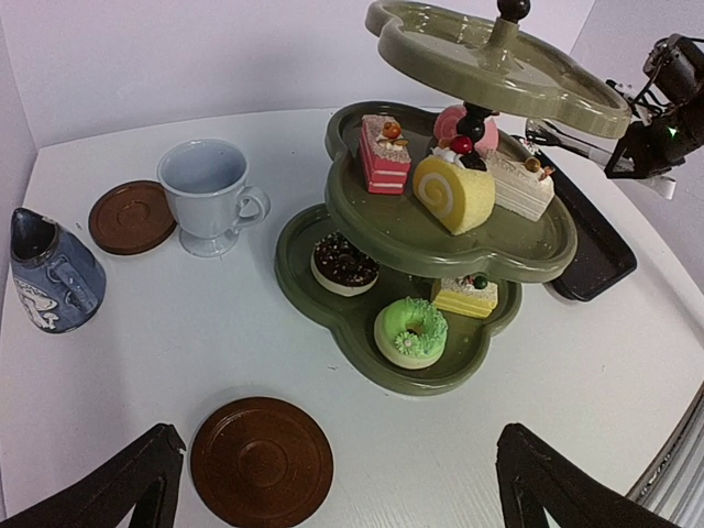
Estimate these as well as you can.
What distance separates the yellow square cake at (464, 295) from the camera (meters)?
Roughly 0.360m from the viewpoint.
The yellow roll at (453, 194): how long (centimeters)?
It comes to about 6.2cm.
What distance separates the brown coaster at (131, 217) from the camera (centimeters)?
Depth: 37.8cm.
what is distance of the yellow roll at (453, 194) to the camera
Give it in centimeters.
Looks like 24.5cm.
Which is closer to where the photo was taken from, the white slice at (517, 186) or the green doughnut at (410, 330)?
The white slice is closest.
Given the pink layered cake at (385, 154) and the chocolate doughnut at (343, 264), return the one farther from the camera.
I think the chocolate doughnut.
